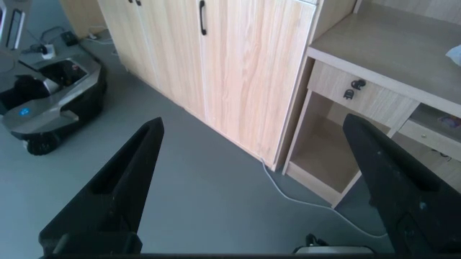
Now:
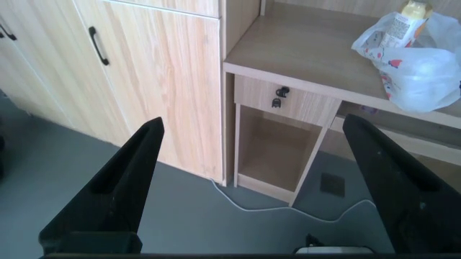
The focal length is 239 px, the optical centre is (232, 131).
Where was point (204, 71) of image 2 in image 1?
[288, 53]
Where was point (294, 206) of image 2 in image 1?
[336, 209]
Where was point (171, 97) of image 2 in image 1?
[250, 73]
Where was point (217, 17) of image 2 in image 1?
[315, 3]
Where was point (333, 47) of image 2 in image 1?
[425, 52]
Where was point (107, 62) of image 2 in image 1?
[205, 33]
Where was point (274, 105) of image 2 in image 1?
[345, 96]
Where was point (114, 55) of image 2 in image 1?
[213, 27]
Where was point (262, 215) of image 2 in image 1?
[302, 207]
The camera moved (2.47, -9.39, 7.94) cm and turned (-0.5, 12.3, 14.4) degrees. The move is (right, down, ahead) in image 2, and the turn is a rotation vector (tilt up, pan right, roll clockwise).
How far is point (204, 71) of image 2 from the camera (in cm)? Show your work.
Same point in image 1: (288, 53)
Lens distortion: small
Without the rotation = (288, 53) rotated by (0.5, -12.3, -14.4) degrees = (215, 47)
Disparity in y = 47 - 71 = -24 px
Pixels from centre = 47 - 131 = -84 px
Depth = (focal length * move down - pixels from centre * move ahead) / disparity = (239 * (-9.39) - (-84) * 7.94) / (-24) = (-2244.21 - (-666.96)) / (-24) = -1577.25 / (-24) = 65.7 cm
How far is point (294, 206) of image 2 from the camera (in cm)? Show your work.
Same point in image 1: (336, 209)
Lens distortion: small
Without the rotation = (336, 209) rotated by (0.5, -12.3, -14.4) degrees = (294, 181)
Disparity in y = 181 - 206 = -25 px
Pixels from centre = 181 - 131 = 50 px
Depth = (focal length * move down - pixels from centre * move ahead) / disparity = (239 * (-9.39) - 50 * 7.94) / (-25) = (-2244.21 - 397) / (-25) = -2641.21 / (-25) = 105.6 cm
